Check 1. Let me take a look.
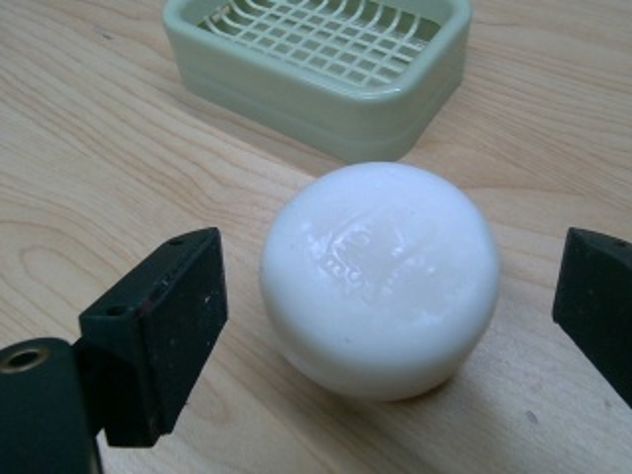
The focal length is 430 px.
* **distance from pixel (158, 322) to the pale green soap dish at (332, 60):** 5.9 inches
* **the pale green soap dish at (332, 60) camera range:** 7.3 inches
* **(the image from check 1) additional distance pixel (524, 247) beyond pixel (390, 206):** 1.1 inches
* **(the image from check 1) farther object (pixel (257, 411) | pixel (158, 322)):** pixel (257, 411)
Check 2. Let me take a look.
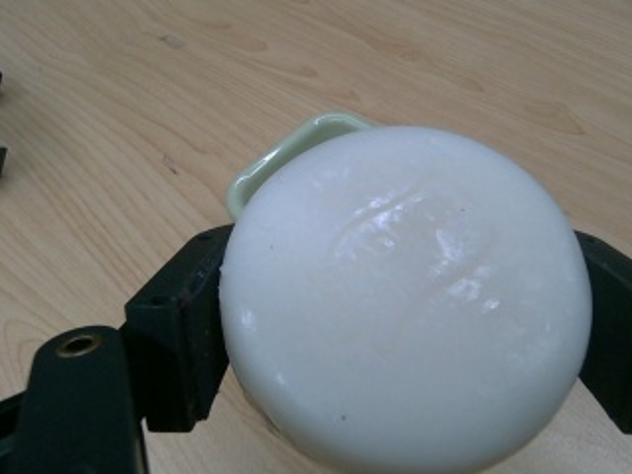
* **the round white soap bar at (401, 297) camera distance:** 2.7 inches
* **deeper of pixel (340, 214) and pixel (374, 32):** pixel (374, 32)
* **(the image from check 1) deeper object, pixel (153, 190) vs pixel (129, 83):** pixel (129, 83)
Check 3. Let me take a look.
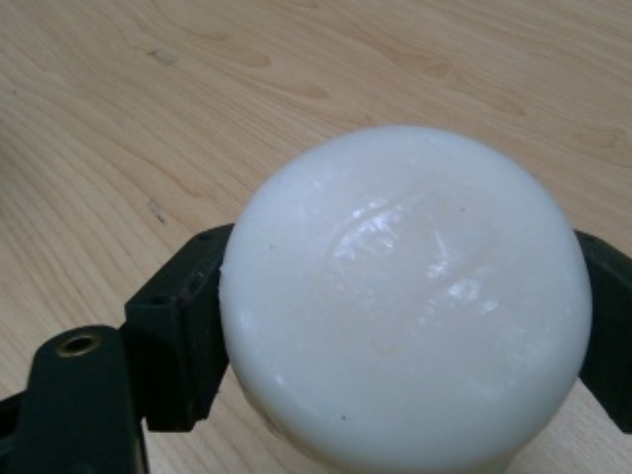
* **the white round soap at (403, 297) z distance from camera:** 2.7 inches
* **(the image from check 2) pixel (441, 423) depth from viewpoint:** 2.5 inches
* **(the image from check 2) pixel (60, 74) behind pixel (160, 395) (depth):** 9.7 inches
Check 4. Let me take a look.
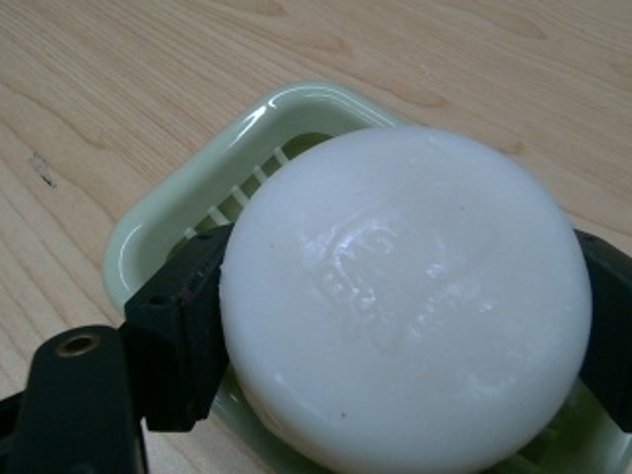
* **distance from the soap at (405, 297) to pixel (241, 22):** 6.5 inches
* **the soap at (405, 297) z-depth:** 2.7 inches
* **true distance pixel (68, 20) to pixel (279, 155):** 5.4 inches
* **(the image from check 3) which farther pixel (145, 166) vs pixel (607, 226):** pixel (145, 166)
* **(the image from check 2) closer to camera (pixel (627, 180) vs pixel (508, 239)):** pixel (508, 239)
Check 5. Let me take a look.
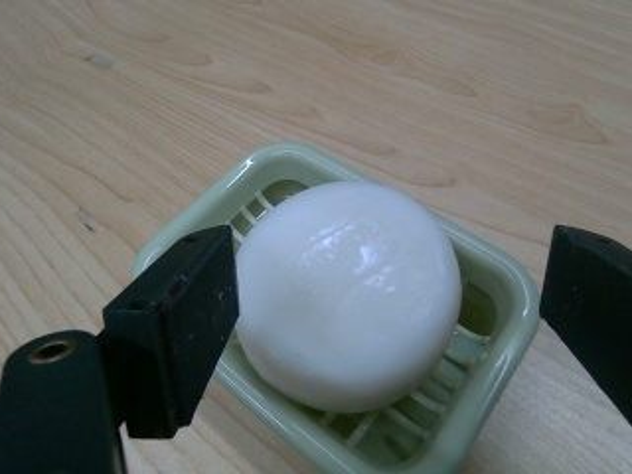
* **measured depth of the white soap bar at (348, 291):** 4.4 inches
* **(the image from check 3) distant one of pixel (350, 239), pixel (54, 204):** pixel (54, 204)
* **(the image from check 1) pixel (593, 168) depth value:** 6.3 inches
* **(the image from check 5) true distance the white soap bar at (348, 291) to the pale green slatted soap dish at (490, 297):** 2.1 inches
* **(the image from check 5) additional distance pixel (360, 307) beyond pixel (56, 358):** 1.8 inches
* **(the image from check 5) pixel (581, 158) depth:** 7.4 inches
